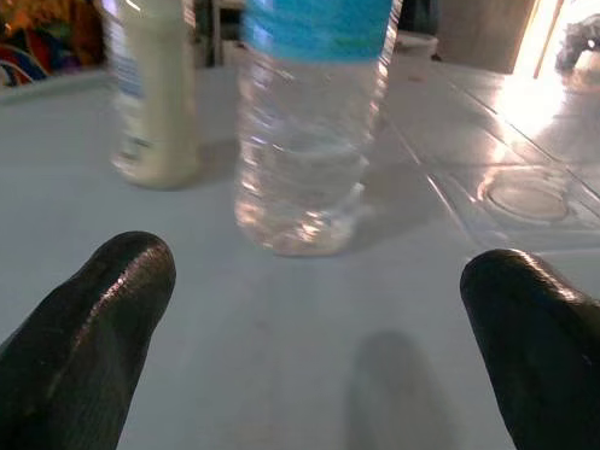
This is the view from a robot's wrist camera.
How much farther off is the cream bottle at (150, 76) than point (285, 115)?
4.1 centimeters
From the camera's point of view, how much farther is point (298, 153) than point (110, 375)?
13.1 centimeters
Which is the closer of the two, point (571, 436) or point (156, 23)?
point (571, 436)
